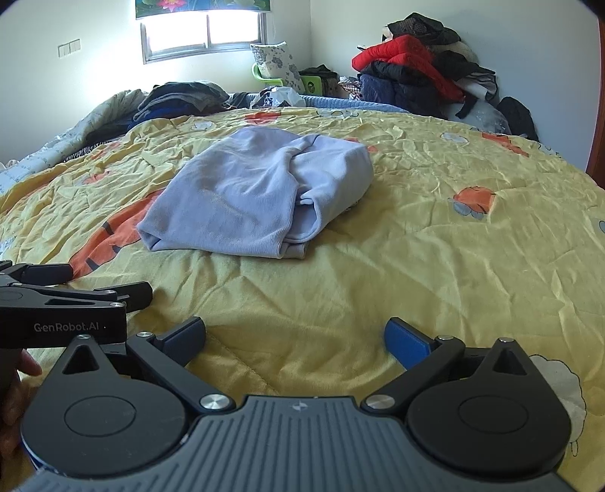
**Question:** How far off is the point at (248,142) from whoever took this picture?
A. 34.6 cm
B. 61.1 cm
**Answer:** A. 34.6 cm

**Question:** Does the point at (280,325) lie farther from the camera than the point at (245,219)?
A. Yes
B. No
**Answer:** B. No

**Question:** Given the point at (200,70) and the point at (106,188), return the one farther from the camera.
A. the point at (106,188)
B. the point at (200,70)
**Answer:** B. the point at (200,70)

